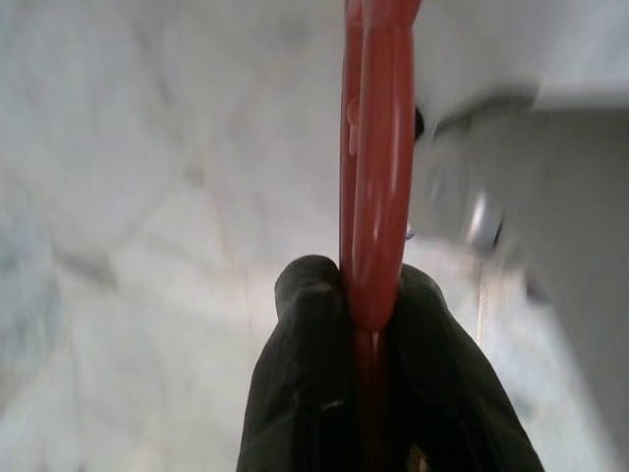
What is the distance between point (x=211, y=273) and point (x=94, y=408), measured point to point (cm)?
40.1 cm
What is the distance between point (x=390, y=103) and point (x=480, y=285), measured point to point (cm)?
62.5 cm
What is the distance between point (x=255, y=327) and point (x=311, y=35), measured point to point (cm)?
47.4 cm
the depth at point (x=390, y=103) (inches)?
2.4 in
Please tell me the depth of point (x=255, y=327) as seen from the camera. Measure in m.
0.691 m
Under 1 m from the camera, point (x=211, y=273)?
Yes
